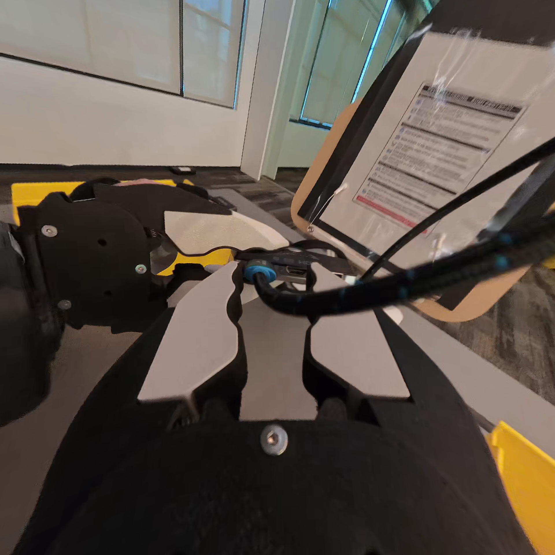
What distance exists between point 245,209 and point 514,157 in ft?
1.979

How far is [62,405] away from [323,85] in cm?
508.9

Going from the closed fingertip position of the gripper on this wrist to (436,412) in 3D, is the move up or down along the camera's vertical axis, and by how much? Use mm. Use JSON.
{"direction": "down", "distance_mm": 41}

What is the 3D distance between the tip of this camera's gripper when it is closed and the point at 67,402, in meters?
0.284

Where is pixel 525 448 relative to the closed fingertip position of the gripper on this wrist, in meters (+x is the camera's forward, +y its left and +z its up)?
(0.092, -0.254, -0.181)

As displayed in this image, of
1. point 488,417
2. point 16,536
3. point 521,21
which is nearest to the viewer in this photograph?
point 16,536

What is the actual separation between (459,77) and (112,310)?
0.463 metres

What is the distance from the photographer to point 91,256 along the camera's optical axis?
125 millimetres

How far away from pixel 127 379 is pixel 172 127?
10.643 feet

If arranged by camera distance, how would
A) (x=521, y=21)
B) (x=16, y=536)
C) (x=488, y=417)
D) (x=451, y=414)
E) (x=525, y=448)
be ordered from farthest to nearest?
1. (x=488, y=417)
2. (x=521, y=21)
3. (x=525, y=448)
4. (x=16, y=536)
5. (x=451, y=414)

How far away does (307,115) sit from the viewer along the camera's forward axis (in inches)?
158.63

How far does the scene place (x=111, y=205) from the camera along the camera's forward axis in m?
0.122

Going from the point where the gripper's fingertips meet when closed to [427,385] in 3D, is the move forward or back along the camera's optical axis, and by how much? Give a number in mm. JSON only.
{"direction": "back", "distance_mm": 80}

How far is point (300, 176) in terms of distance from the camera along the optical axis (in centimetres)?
423.1

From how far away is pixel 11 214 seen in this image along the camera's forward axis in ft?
1.458

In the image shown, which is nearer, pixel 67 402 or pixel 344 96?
pixel 67 402

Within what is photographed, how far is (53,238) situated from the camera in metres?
0.116

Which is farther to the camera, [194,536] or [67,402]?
[67,402]

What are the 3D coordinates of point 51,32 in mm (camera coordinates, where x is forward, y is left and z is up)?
(1721, 1672, 1813)

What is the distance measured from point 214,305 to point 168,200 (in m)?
0.078

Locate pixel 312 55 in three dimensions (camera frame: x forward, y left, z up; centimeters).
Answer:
(345.1, -51.6, 328.4)

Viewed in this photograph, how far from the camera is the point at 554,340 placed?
199.5 cm

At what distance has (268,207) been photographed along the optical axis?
270.2cm

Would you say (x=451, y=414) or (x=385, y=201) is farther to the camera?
(x=385, y=201)

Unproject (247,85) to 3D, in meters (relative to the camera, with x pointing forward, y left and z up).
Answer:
(2.925, 0.372, 2.406)

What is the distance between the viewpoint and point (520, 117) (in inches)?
10.72

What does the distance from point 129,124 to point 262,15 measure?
1.916 metres
